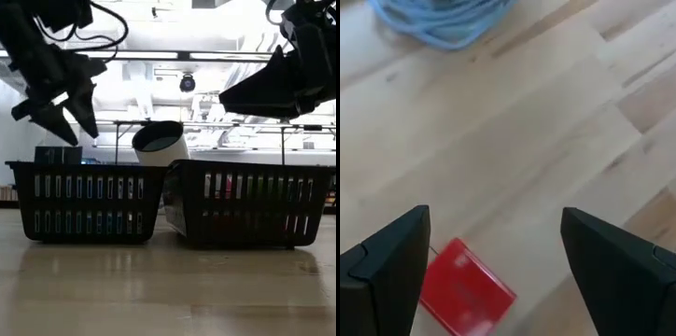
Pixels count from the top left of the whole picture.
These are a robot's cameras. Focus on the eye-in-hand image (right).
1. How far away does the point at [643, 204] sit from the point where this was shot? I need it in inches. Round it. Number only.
11
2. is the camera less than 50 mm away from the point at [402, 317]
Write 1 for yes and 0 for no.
0
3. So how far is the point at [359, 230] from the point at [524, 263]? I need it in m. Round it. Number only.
0.13
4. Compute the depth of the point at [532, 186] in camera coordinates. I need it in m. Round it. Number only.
0.26
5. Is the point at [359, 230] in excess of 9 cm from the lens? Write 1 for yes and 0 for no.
1
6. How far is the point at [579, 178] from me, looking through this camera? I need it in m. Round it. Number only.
0.27
